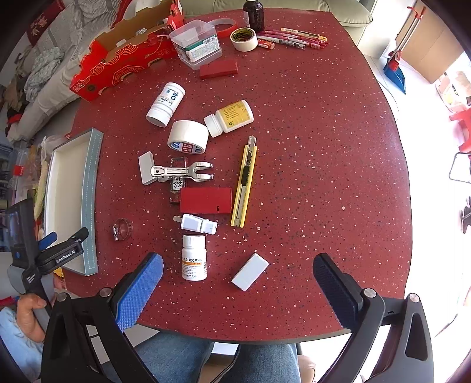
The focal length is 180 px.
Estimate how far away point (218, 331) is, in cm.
22.7
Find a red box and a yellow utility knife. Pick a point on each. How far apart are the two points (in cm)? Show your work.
Red box: pixel (195, 200), depth ≈ 23.2 cm
Yellow utility knife: pixel (247, 165), depth ≈ 23.8 cm
Offset in the image plane ≈ 8.3 cm
Depth offset = 23.8 − 23.2 = 0.6 cm
Distance = √(offset in the image plane² + depth offset²) = √(8.3² + 0.6²) = 8.3 cm
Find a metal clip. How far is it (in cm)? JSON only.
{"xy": [162, 173], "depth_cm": 21.8}
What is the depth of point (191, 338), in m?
0.23
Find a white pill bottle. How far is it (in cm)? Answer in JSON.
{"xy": [193, 252], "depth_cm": 21.4}
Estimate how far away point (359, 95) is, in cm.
23.1
